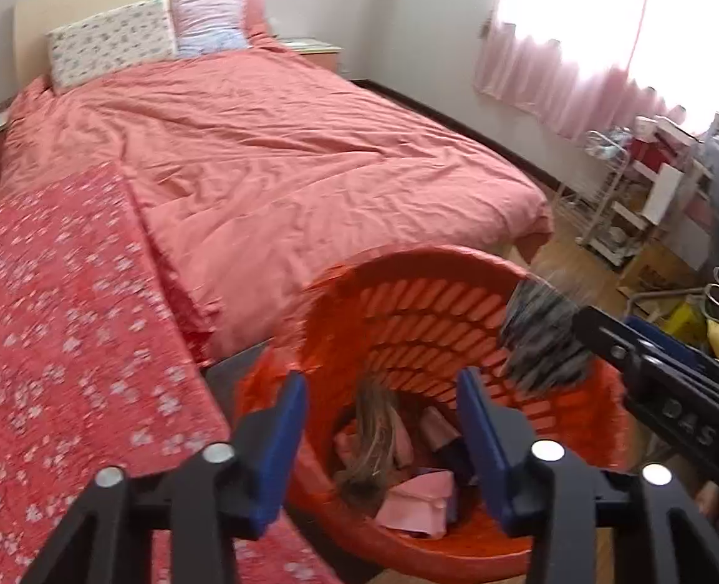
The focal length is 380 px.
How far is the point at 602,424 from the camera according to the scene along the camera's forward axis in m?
0.244

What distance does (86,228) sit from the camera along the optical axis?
0.279 m

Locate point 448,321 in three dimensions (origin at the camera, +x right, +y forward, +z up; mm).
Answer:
(90, 385, -31)

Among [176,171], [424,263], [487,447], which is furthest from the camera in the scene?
[176,171]

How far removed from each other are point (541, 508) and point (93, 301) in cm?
28.7

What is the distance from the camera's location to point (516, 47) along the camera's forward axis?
5.895ft

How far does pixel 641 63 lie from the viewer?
128.8 cm

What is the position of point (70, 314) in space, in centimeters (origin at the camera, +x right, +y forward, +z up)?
(-20.8, 21.8, -1.6)

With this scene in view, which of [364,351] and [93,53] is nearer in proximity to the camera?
[364,351]

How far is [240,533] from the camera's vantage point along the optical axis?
6.4 cm

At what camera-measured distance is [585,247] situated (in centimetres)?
168.7

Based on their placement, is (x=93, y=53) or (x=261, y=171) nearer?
(x=261, y=171)

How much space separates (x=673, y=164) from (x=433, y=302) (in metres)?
1.592

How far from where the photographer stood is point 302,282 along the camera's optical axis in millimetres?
617

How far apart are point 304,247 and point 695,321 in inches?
60.88

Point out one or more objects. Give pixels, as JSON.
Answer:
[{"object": "red white-flowered blanket", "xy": [43, 355]}]

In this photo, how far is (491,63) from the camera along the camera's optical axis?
1988mm

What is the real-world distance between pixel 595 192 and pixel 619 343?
2.164 meters
